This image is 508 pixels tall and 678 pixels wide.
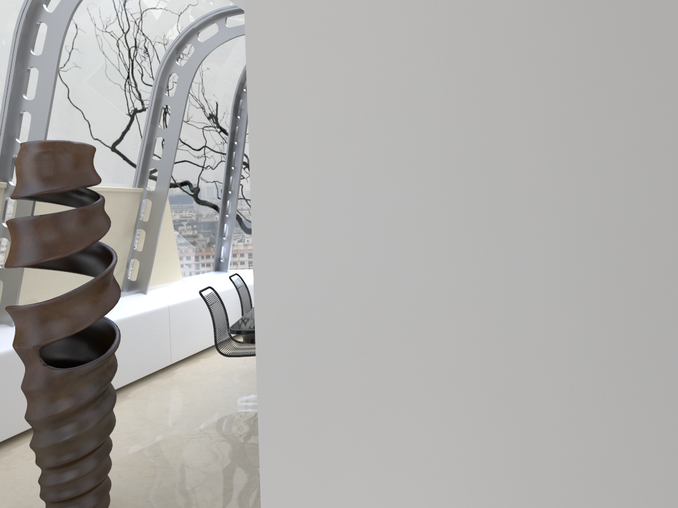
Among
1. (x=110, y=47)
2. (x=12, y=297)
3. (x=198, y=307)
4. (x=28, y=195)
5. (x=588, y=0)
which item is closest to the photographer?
(x=588, y=0)

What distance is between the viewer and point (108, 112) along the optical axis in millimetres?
4875

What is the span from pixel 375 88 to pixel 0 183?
4369 mm

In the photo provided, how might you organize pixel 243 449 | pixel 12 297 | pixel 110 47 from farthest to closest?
pixel 110 47 → pixel 12 297 → pixel 243 449

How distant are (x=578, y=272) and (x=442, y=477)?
0.11 metres

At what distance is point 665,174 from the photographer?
0.78ft

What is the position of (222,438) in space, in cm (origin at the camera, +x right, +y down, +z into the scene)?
(-77, 122, 387)

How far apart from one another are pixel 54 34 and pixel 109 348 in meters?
2.30

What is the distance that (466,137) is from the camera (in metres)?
0.26

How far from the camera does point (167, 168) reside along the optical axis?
544cm

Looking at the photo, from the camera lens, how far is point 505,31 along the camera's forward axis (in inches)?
9.8

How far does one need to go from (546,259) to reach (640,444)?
9 centimetres

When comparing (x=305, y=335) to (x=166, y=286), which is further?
(x=166, y=286)

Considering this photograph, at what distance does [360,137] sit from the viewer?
0.27 metres

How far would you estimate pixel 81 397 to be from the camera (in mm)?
2661

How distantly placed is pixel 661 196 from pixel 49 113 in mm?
4301

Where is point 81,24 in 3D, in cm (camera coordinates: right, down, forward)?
(-188, -167, 428)

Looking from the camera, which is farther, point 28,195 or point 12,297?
point 12,297

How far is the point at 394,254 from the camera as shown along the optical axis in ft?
0.88

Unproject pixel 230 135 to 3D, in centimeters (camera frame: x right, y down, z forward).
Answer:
(-126, -139, 686)

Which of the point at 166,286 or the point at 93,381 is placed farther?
the point at 166,286

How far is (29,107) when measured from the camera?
12.9 ft

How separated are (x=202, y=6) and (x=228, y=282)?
3.09 m
